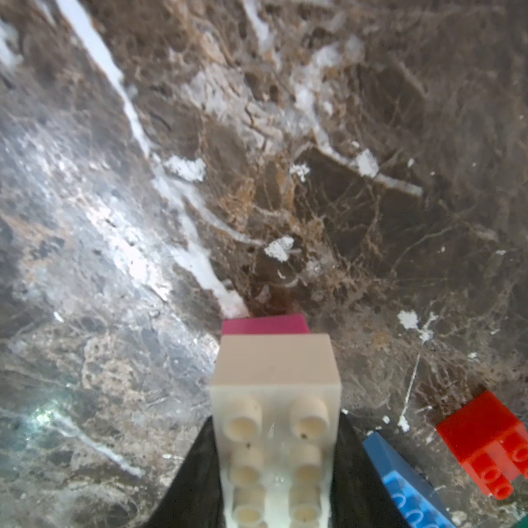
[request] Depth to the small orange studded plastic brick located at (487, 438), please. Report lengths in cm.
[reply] 13.3
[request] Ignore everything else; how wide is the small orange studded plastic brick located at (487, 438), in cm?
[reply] 3.1
